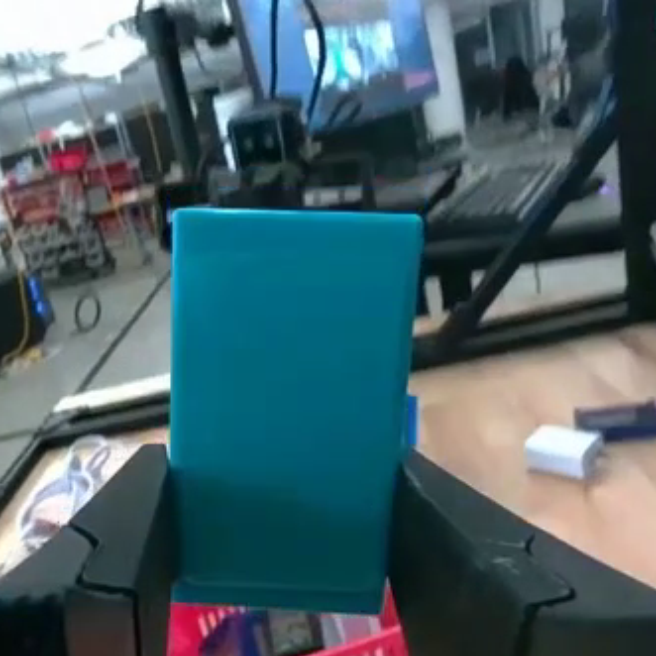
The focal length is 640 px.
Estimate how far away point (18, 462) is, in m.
0.74
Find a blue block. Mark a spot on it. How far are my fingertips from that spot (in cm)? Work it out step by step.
Where the fingertips would meet: at (299, 475), depth: about 11.0 cm
Blue block: at (294, 280), depth: about 8.7 cm
Forward = object depth - fingertip depth = 8.7 - 11.0 = -2.3 cm
Right of the fingertips: about -0.3 cm
Down from the fingertips: about -3.0 cm
Total distance = sqrt(forward^2 + right^2 + down^2) = sqrt((-2.3)^2 + (-0.3)^2 + (-3.0)^2) = 3.8 cm
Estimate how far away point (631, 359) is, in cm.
62.3
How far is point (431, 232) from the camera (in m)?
0.99
